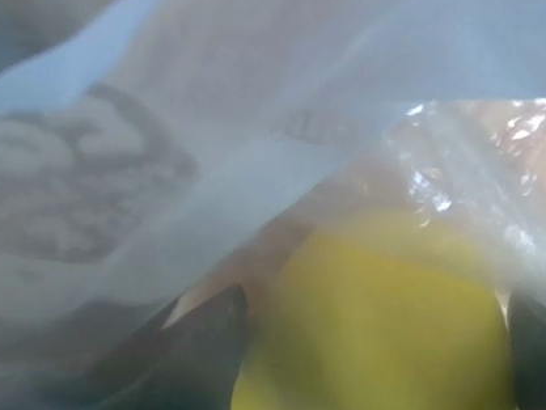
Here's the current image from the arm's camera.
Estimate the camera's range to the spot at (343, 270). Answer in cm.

11.7 centimetres

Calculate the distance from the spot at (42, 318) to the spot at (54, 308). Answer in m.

0.004 metres

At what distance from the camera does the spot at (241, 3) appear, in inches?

5.4 inches

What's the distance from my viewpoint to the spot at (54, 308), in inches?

5.9 inches

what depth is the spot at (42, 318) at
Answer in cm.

15.1 centimetres

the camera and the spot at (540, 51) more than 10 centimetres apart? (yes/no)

yes

